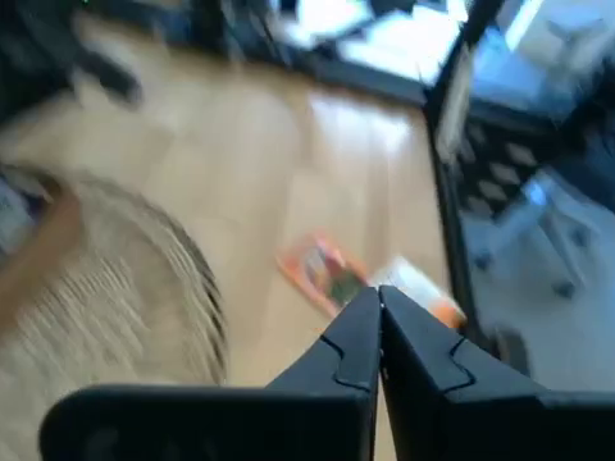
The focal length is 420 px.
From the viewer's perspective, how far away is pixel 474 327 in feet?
1.341

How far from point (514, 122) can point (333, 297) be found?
44.9cm

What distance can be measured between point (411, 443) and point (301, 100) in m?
0.582

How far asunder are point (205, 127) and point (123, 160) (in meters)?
0.111

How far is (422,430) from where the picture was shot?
69mm

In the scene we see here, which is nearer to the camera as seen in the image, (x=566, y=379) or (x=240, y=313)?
(x=240, y=313)

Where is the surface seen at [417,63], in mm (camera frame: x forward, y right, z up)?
(694, 186, 283)

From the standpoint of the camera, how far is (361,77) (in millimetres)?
645

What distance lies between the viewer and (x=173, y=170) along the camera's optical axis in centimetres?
46.4

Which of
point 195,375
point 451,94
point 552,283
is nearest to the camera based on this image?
point 195,375

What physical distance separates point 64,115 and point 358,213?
35.2cm

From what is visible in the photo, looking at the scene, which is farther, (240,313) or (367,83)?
(367,83)

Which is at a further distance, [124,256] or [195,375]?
[124,256]

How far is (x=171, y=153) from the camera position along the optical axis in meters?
0.483

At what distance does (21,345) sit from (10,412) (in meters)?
0.049

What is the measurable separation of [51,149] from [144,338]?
24.7 cm

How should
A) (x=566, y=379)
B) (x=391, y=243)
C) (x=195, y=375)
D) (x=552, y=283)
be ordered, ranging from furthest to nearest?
(x=552, y=283), (x=566, y=379), (x=391, y=243), (x=195, y=375)

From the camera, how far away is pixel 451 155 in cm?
57.9

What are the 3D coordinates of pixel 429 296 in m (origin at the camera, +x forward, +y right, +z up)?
(0.425, 0.128, -0.069)

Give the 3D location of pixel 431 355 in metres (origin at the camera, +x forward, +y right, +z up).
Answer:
(0.067, 0.021, -0.021)

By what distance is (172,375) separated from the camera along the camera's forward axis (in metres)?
0.324

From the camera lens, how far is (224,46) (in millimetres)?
617

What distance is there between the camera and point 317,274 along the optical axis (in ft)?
1.368
